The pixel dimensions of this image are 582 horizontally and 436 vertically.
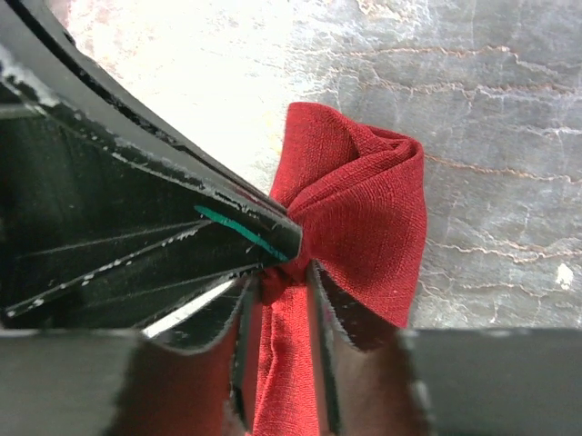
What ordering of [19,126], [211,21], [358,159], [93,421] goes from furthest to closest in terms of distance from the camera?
1. [211,21]
2. [358,159]
3. [19,126]
4. [93,421]

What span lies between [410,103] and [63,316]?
0.16 metres

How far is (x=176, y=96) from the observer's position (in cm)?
25.4

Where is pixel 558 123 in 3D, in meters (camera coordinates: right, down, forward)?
(0.103, -0.036, 0.135)

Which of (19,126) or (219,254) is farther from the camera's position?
(219,254)

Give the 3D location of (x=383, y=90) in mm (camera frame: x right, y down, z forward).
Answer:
(45, -62, 171)

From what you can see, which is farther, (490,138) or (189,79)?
(189,79)

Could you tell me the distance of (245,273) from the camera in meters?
0.12

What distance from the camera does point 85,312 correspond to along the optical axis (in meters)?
0.09

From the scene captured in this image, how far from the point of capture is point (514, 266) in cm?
14.7

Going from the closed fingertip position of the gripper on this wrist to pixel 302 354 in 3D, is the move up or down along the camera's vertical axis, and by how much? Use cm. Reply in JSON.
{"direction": "down", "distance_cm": 4.7}

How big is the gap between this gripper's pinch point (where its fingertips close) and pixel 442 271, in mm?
74

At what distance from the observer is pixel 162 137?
3.45 inches

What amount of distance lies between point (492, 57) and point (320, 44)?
0.08 meters

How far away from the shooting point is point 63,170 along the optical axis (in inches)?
2.68

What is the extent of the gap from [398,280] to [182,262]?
86mm

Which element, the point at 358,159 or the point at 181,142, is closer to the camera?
the point at 181,142

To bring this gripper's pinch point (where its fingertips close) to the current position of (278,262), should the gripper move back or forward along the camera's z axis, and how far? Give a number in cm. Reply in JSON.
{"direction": "back", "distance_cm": 3.2}

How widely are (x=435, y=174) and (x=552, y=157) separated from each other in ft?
0.14

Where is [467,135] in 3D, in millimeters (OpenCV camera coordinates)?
(77, -36, 152)

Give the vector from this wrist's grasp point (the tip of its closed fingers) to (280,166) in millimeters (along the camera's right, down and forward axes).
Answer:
(-2, -45, 20)

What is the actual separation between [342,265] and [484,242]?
6.7 centimetres

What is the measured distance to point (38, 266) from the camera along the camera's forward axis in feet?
0.25

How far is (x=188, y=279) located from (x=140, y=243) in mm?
21

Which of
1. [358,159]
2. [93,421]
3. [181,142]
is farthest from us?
[358,159]

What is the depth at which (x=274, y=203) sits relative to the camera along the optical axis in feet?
0.39

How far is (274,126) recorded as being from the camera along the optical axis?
0.21 metres
